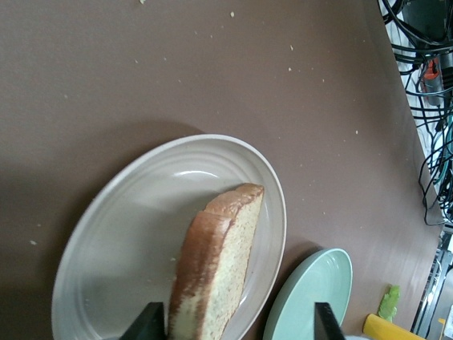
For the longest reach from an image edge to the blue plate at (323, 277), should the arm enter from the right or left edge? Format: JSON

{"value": "left"}

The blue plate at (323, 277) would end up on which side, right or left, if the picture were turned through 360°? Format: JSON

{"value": "right"}

